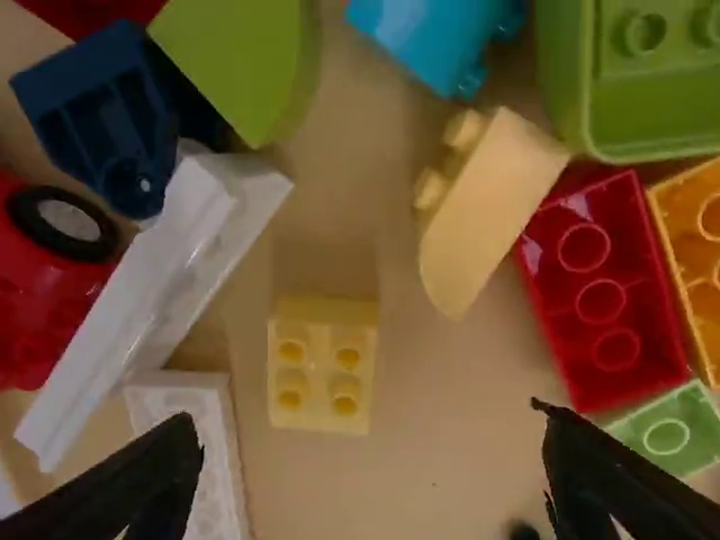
[request] The pale yellow block at (476, 203) within 0.1 metres of the fingers' ends? Write 1 for yes and 0 for no.
[reply] 1
